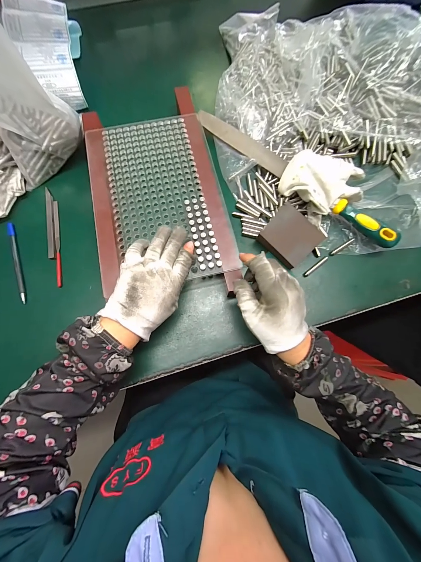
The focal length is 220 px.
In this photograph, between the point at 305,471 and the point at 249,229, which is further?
the point at 249,229

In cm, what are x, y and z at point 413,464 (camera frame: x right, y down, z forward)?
(19.8, 17.9, 21.9)

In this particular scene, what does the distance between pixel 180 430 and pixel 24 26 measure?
69.4 cm

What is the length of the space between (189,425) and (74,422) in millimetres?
125

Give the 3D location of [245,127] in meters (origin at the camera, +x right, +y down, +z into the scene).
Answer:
(0.064, -0.279, 0.407)

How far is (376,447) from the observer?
0.247 m

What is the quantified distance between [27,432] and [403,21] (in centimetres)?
79.0

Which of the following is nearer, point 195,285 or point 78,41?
point 195,285

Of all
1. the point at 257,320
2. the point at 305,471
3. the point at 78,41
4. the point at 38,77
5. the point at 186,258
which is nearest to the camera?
the point at 305,471

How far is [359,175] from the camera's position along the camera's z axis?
1.123ft

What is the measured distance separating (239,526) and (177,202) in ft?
1.184

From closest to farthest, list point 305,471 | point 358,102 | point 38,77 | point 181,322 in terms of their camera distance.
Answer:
point 305,471, point 181,322, point 38,77, point 358,102

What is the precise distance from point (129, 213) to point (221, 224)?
0.463 ft

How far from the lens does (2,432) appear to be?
0.209m

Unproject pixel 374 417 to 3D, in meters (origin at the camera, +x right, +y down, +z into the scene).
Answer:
(0.187, 0.155, 0.256)

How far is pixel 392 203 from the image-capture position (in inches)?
15.57

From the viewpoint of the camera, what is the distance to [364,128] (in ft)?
1.371

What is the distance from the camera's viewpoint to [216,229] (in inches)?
13.10

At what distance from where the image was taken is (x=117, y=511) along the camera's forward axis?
7.12 inches

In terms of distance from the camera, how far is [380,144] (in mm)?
417

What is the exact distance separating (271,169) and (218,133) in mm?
121

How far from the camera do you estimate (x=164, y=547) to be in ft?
0.470

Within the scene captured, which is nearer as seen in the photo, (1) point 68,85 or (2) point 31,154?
(2) point 31,154
